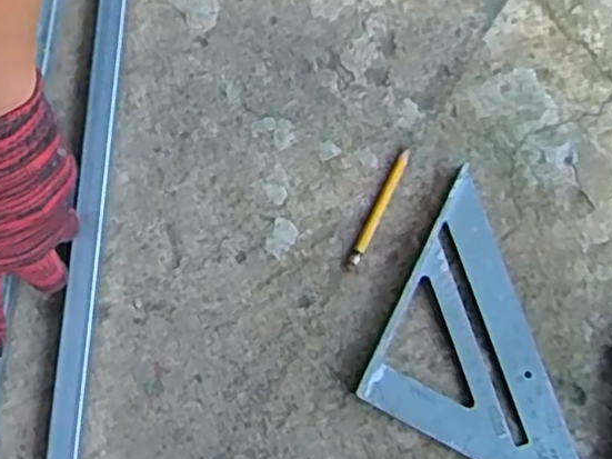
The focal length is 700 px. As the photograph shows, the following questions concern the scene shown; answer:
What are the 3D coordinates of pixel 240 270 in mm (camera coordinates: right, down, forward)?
(-47, 29, 498)

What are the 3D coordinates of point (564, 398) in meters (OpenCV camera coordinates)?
(0.174, 0.114, 0.501)

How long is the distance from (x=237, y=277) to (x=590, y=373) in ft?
0.822

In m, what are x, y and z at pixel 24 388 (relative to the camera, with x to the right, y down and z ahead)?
(-0.193, 0.110, 0.469)

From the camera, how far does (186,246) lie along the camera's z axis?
498mm

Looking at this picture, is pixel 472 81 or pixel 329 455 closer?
pixel 329 455

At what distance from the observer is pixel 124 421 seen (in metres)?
0.472

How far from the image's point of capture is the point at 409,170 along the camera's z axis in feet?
1.711

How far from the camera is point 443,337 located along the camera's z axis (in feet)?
1.639

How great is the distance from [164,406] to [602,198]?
345mm

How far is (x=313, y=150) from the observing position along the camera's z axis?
0.518m

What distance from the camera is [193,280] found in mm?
494

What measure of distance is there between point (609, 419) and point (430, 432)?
0.393 ft

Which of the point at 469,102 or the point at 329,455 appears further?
the point at 469,102

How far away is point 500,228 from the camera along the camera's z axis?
1.700 feet

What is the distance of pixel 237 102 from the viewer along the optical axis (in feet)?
1.707

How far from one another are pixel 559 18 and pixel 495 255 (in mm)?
194

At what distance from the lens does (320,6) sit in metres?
0.539

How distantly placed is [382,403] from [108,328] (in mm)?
195

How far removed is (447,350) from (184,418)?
186 mm

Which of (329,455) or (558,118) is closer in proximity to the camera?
(329,455)
